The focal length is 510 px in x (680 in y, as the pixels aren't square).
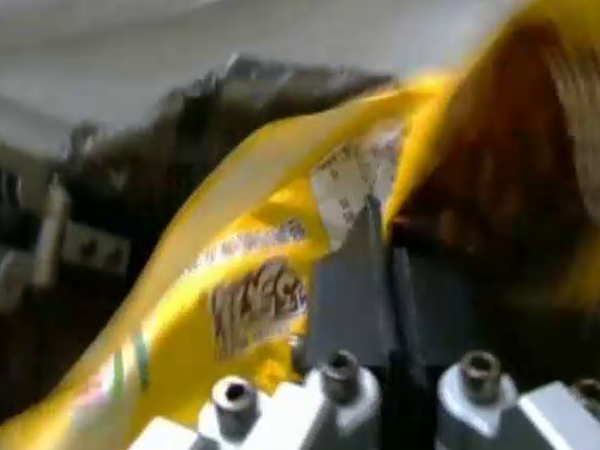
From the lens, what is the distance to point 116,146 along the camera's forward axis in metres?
0.182

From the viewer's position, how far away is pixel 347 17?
0.452 m

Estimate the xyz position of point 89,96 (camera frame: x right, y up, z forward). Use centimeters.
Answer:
(-16.5, 7.6, 42.2)

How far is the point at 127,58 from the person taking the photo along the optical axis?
42.2 centimetres

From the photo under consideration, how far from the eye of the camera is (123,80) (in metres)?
0.424

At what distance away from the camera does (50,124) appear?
0.429 metres

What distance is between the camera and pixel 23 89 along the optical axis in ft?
1.363

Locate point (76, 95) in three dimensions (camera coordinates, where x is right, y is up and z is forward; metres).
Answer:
(-0.175, 0.076, 0.422)

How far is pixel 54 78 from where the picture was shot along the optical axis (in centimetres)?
41.5

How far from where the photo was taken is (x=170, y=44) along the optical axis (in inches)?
16.81

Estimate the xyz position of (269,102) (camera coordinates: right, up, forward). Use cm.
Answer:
(-1.0, 3.2, 18.4)

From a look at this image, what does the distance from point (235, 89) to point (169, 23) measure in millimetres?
269

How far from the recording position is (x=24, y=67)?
0.410 metres
